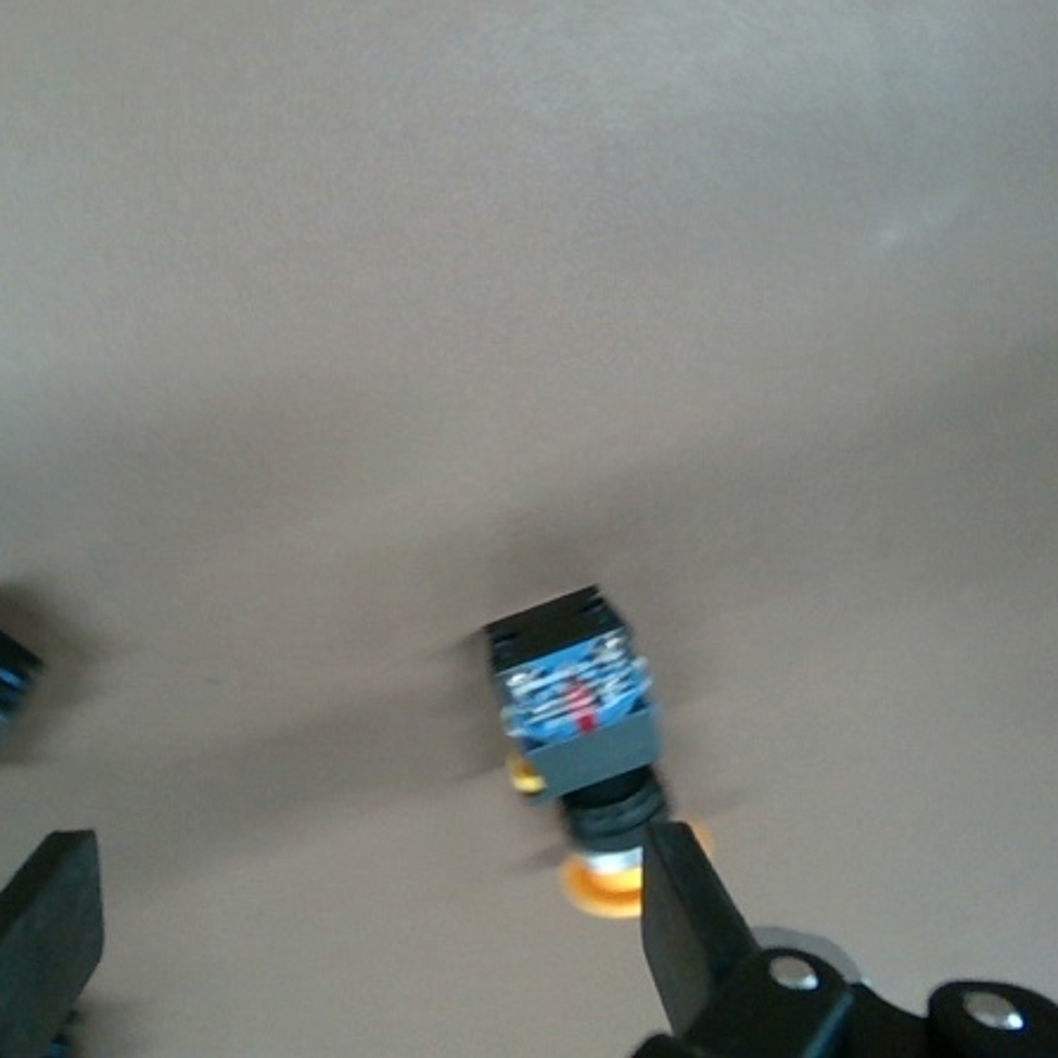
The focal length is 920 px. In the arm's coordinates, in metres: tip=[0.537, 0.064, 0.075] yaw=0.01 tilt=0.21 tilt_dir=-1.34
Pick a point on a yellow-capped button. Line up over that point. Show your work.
Yellow-capped button: pixel (582, 734)
Where the gripper would land: (380, 643)
Gap right in the picture ≈ 0.049 m
Gap up in the picture ≈ -0.012 m
Picture right, in the arm's axes = (cos(yaw), sin(yaw)) = (cos(0.01), sin(0.01)) = (1.000, 0.010)
Picture up, in the arm's axes = (-sin(yaw), cos(yaw)) = (-0.010, 1.000)
Move = gap right · picture right + gap up · picture up = 0.049 · (1.000, 0.010) + (-0.012) · (-0.010, 1.000) = (0.049, -0.012) m
Goal = tip + move = (0.537, 0.064) + (0.049, -0.012) = (0.586, 0.052) m
Distance to move = √(0.049² + (-0.012)²) = 0.050 m
Lined up already (within 0.02 m)? 0.050 ≥ 0.02, so no
